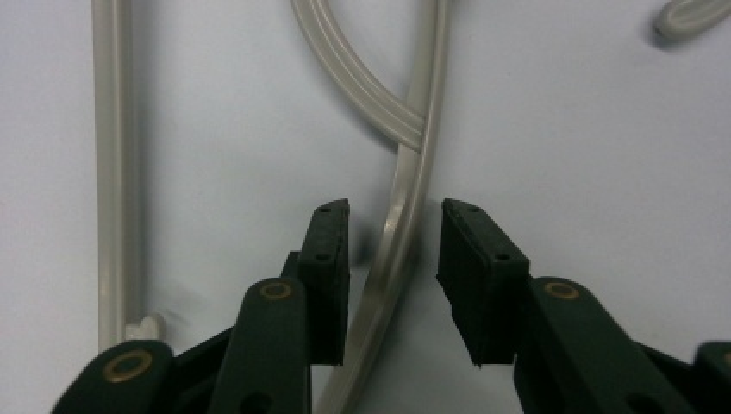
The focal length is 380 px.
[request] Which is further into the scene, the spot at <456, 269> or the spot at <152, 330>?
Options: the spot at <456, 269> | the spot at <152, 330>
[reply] the spot at <152, 330>
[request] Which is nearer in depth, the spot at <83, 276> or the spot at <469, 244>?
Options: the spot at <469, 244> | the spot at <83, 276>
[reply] the spot at <469, 244>
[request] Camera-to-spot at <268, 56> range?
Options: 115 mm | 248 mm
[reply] 115 mm
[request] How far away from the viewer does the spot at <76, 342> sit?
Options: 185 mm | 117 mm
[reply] 117 mm
